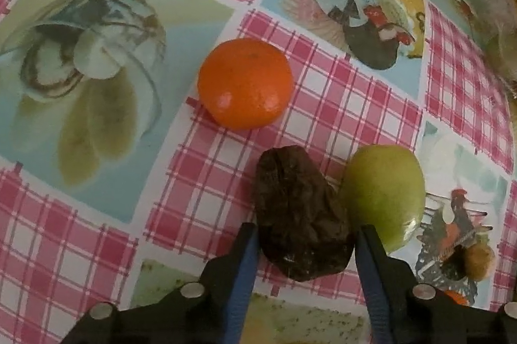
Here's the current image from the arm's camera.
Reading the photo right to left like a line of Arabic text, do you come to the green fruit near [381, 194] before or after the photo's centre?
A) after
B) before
B
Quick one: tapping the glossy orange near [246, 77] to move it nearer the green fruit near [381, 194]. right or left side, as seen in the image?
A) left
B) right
A
